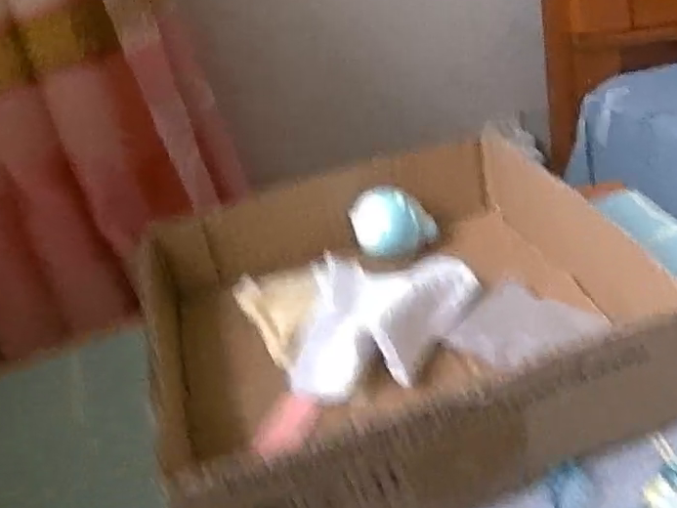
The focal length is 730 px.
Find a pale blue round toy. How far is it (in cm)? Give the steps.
Location: (391, 226)
Edge pixels: (370, 189), (409, 254)
Span in pixels = √((409 − 370)² + (254 − 189)²) = 76 px
Physical span ≈ 5.1 cm
Depth = focal length × physical span / span in pixels = 730 × 5.1 / 76 = 49.0 cm
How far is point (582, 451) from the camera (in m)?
0.341
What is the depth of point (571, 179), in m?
1.188
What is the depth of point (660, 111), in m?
0.964
